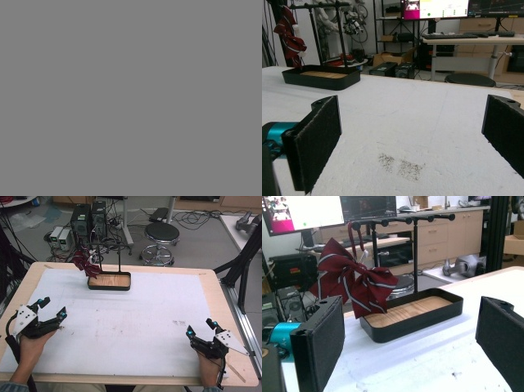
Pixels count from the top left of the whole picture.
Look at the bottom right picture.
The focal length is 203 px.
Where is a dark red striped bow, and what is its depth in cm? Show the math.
Location: (353, 281)
Endpoints: (318, 264), (386, 299)
Apparent size = √((386 - 318)² + (299 - 264)²) = 76 px
Real size ≈ 12.0 cm
Depth = focal length × real size / apparent size = 203 × 12.0 / 76 = 32.1 cm
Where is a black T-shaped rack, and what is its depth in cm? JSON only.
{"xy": [412, 219], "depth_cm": 37.8}
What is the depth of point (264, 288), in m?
2.22
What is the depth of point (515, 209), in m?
3.06
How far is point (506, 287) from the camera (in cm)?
51.2
